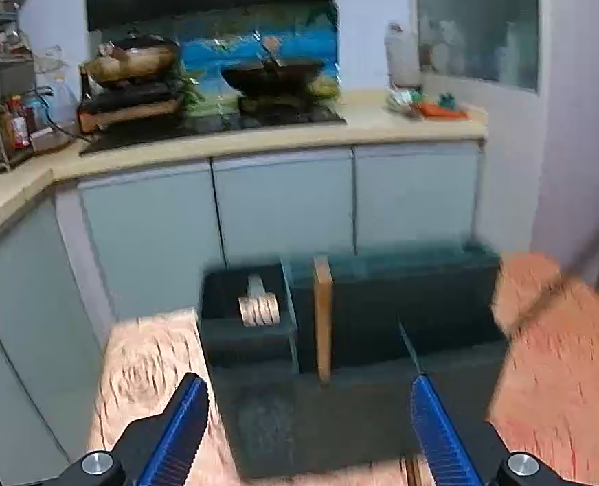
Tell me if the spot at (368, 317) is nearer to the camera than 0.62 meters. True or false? true
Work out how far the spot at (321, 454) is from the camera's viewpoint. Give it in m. 0.287
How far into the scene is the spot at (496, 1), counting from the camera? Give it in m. 0.911
